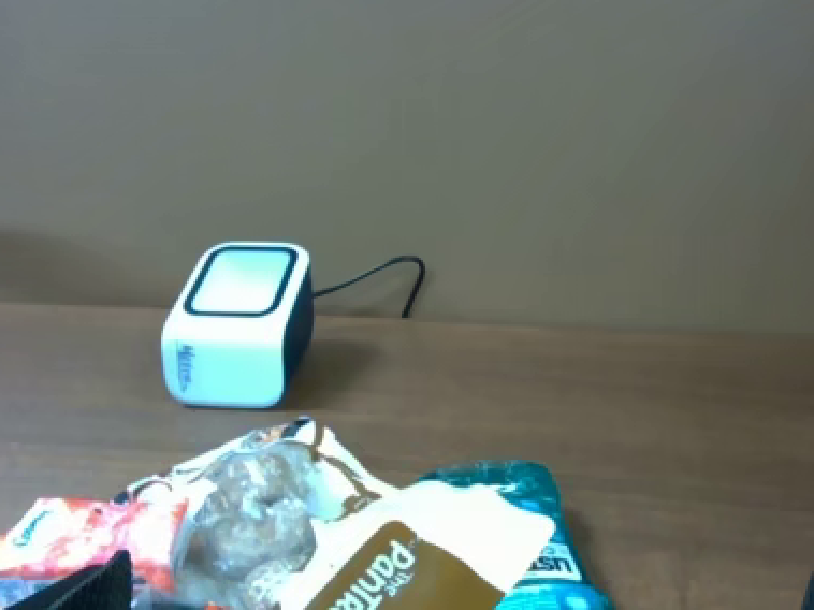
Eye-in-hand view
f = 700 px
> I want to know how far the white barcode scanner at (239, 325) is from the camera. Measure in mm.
484 millimetres
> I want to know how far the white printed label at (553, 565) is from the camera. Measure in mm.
306 millimetres
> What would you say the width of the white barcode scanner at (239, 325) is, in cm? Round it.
11 centimetres
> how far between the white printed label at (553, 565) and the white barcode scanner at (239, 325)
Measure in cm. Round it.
29 centimetres
